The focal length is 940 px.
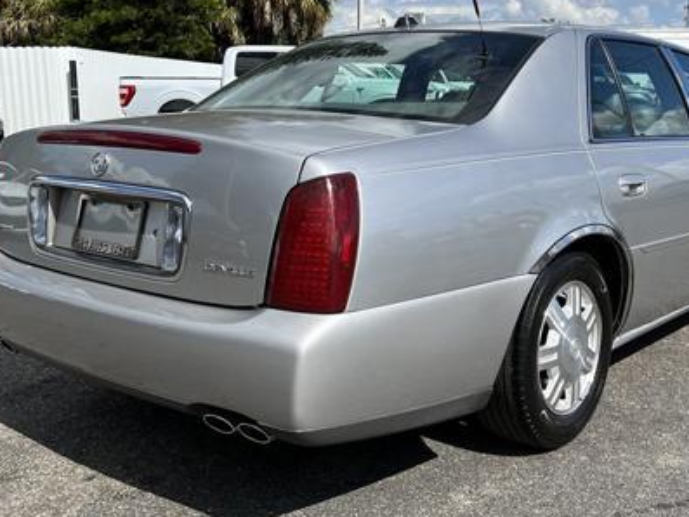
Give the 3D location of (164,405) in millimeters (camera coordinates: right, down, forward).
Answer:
(-535, 435, 2811)

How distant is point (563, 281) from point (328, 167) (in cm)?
106

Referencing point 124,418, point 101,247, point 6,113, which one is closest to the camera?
point 101,247

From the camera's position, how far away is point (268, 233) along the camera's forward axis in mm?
2565

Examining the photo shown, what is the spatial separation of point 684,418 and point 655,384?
406mm

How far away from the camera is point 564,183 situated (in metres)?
3.21

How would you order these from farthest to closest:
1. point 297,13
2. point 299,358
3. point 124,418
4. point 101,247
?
point 297,13 > point 124,418 > point 101,247 > point 299,358

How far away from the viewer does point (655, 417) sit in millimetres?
3697

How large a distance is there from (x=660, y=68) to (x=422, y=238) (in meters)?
2.23

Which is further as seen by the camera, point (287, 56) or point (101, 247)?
point (287, 56)

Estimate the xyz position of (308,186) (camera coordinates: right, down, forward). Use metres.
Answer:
(-0.10, -0.19, 2.53)

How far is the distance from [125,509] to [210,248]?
893 millimetres

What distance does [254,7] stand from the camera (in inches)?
1310

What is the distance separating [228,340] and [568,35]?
6.49 feet

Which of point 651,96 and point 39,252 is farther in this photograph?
point 651,96

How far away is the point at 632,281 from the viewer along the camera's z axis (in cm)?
364

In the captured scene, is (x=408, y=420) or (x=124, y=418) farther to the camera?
(x=124, y=418)

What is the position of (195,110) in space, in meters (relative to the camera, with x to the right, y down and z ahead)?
(-0.62, -0.62, 3.91)

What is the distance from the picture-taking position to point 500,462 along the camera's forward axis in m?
3.27

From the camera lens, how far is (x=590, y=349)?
3.43 meters

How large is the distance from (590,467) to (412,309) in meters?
1.06

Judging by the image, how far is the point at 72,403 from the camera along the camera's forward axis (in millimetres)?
3816

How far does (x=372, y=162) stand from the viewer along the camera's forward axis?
104 inches
